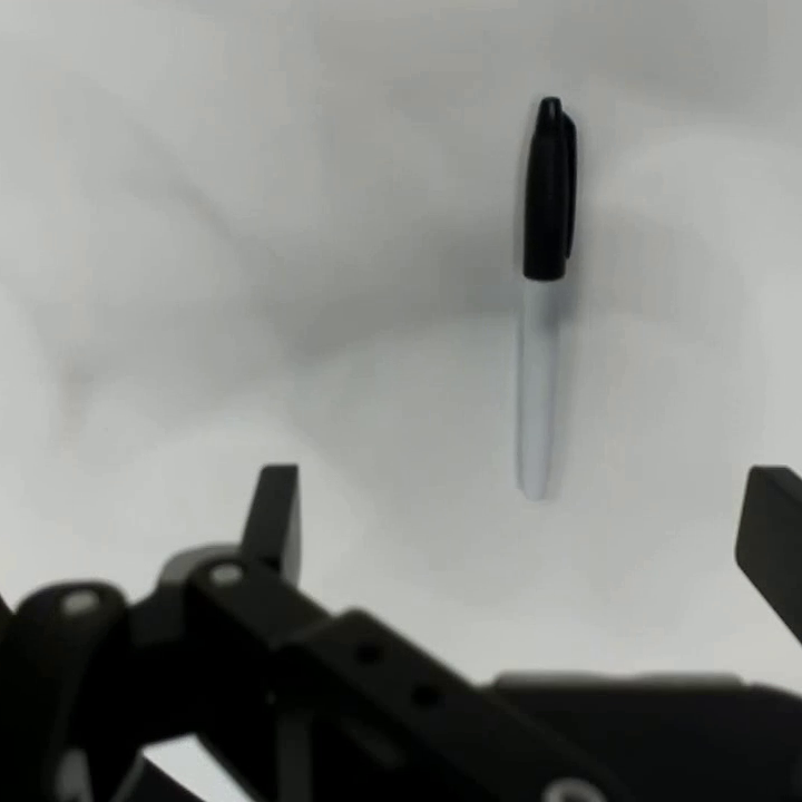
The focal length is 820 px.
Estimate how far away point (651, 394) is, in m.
0.292
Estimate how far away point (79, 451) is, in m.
0.334
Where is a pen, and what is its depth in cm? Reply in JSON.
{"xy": [553, 140], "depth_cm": 25.2}
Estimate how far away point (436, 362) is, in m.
0.296
